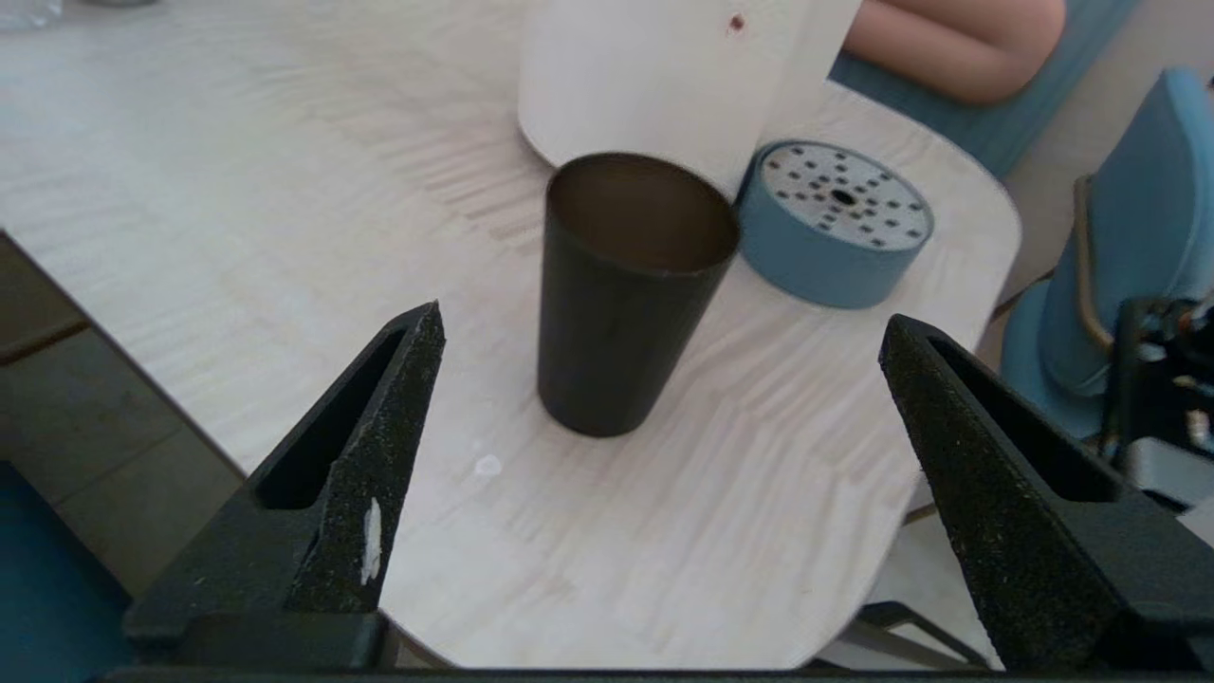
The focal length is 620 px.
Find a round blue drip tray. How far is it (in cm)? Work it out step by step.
Pixel: (835, 223)
Edges: (743, 182), (908, 265)
Span in the image = √((908 - 743)² + (265 - 182)²) = 185 px
Actual span ≈ 12.1 cm
Distance from the camera = focal length × actual span / span in the image = 620 × 12.1 / 185 = 40.6 cm
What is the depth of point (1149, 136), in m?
0.825
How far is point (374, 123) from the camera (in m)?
0.476
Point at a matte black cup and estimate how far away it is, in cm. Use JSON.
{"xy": [621, 294], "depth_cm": 23.9}
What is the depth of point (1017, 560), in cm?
8.6
